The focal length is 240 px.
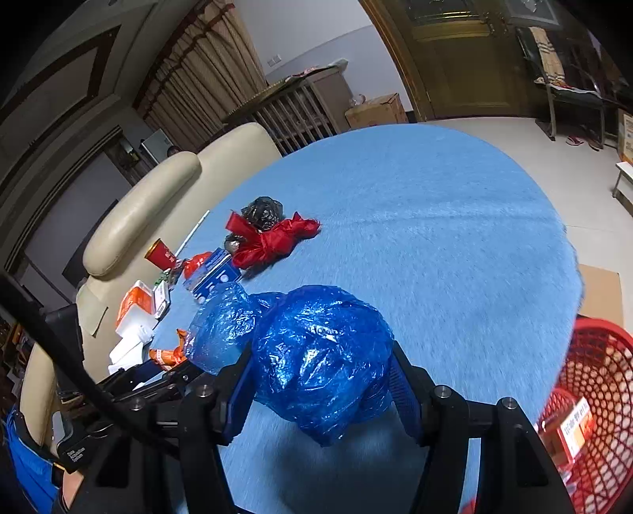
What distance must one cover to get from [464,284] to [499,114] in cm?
253.4

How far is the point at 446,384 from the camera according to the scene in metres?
0.143

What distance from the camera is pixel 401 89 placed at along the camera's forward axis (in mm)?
1707

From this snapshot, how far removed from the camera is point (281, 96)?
1.615m

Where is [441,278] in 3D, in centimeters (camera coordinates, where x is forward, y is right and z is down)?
(19.9, 10.8, 0.0)

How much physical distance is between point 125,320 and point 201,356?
0.404m

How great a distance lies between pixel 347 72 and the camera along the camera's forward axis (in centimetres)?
174.5

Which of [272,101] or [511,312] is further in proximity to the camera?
[272,101]

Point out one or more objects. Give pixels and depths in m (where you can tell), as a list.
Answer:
- crumpled blue plastic bag (312, 356): 0.099 m
- red mesh basket (601, 395)

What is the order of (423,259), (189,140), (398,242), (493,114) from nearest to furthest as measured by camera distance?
(423,259) → (398,242) → (493,114) → (189,140)

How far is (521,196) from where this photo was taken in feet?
0.656

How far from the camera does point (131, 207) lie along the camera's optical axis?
52.7 cm

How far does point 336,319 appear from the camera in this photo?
0.110 m

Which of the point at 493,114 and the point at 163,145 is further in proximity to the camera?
the point at 163,145

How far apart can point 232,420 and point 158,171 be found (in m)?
0.811

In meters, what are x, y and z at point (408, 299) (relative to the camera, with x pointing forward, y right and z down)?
(0.204, 0.077, 0.018)

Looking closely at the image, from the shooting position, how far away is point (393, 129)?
0.480 m

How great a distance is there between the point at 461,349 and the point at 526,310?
0.214 feet
